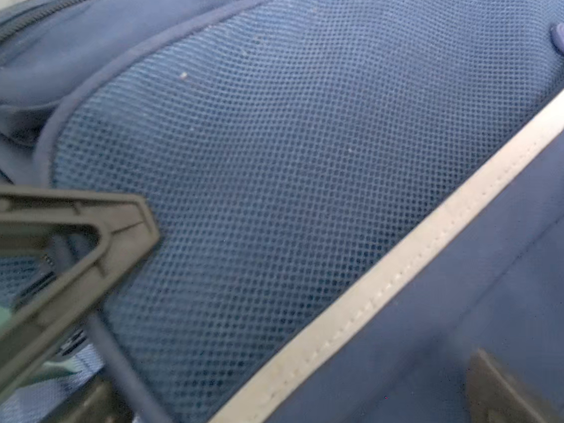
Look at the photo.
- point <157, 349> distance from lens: 9.0 centimeters
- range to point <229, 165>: 10.3 centimeters
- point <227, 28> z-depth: 11.1 centimeters
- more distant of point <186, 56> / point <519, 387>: point <186, 56>
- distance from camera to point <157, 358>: 8.9 centimeters
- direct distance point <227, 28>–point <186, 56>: 1.8 centimeters
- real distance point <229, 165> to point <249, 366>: 5.3 centimeters
